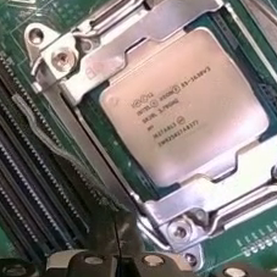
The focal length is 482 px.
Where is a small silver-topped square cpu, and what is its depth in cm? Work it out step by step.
Location: (184, 105)
Edges: (128, 148), (239, 68)
Apparent size = √((239 - 128)² + (148 - 68)²) = 137 px
True size ≈ 4.3 cm
Distance = focal length · true size / apparent size = 482 · 4.3 / 137 = 15.1 cm
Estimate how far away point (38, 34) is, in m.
0.169
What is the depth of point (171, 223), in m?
0.161
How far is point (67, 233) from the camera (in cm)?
17.7
